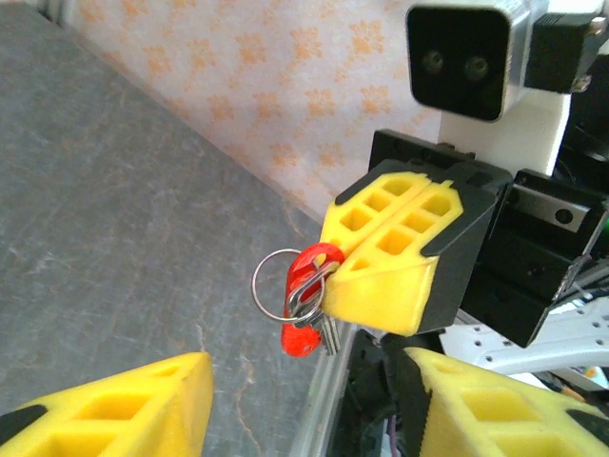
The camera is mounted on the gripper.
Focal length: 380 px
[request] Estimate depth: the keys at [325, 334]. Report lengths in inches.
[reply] 5 in
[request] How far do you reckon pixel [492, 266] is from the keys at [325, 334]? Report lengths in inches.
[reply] 3 in
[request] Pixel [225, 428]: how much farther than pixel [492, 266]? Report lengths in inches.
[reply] 9 in
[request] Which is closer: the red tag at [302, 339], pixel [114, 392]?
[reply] pixel [114, 392]
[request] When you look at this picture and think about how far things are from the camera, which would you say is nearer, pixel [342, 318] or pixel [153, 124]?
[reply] pixel [342, 318]
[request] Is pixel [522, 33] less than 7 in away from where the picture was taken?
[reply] yes
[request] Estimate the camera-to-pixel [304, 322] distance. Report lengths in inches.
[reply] 5 in
